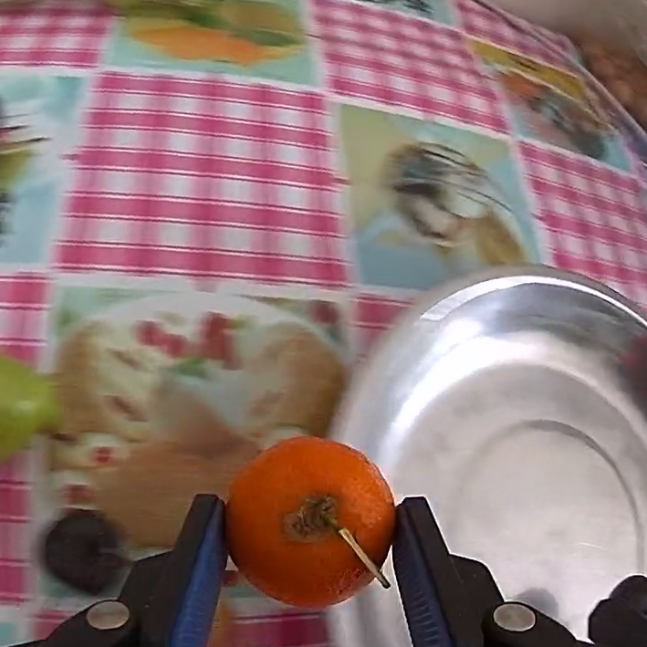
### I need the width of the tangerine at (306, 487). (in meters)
0.036 m.

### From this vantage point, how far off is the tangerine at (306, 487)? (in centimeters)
11.0 cm.

